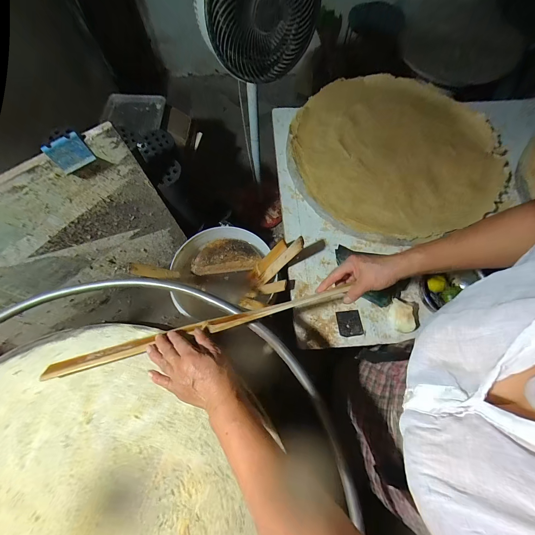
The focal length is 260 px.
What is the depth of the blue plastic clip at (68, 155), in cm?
51.0
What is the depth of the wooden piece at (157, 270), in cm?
65.1
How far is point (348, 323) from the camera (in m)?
0.652
